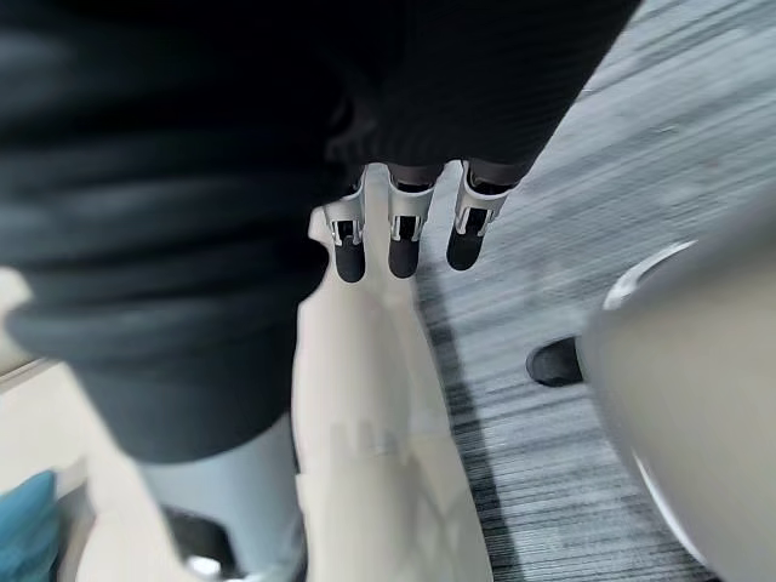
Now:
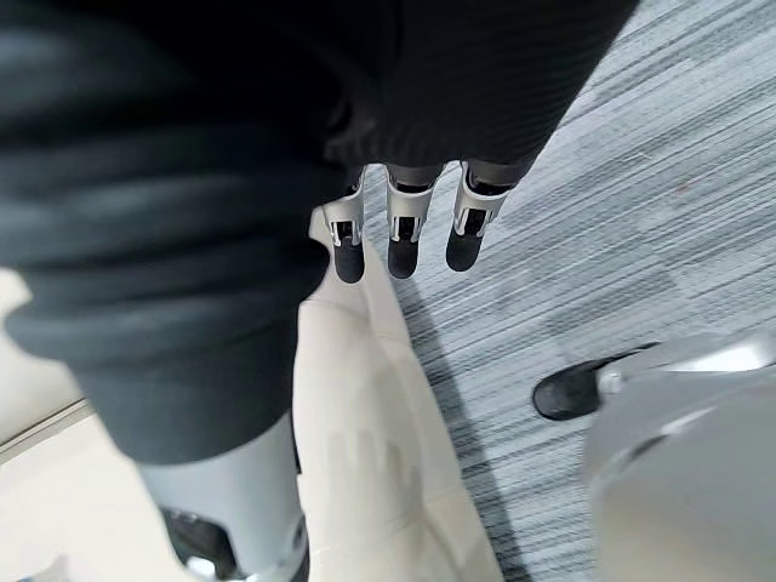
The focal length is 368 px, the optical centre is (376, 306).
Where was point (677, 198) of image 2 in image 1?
[707, 174]
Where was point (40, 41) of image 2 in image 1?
on the gripper
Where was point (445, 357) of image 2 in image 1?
[450, 320]
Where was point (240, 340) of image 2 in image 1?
on the gripper
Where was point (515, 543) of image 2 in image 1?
[497, 497]
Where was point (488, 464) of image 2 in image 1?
[478, 423]
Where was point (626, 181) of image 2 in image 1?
[656, 153]
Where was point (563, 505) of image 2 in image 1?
[546, 466]
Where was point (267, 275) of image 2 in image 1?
on the gripper
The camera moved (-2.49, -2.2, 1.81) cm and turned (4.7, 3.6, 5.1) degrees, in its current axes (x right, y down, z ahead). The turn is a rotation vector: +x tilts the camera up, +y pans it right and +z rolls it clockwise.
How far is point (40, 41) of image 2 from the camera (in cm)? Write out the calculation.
In image 1: it moves with the camera, so can't triangulate
Depth ≈ 3.7 cm
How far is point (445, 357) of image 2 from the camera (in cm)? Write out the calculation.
In image 1: (450, 320)
Lens distortion: small
With the camera's turn undone = (450, 320) rotated by (-4.7, -3.6, -5.1) degrees = (429, 344)
Shift in x = 429 - 445 = -16 px
Pixels from centre = 429 - 376 = 53 px
Depth = (focal length · move right - pixels from centre · move ahead) / shift = (368 · (-2.49) - 53 · 1.81) / (-16) = (-916.32 - 95.93) / (-16) = -1012.25 / (-16) = 63.3 cm
